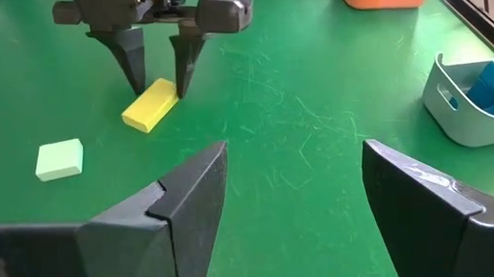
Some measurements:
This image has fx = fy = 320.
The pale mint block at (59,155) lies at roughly 0.271 meters from the camera.
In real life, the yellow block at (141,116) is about 0.060 meters long.
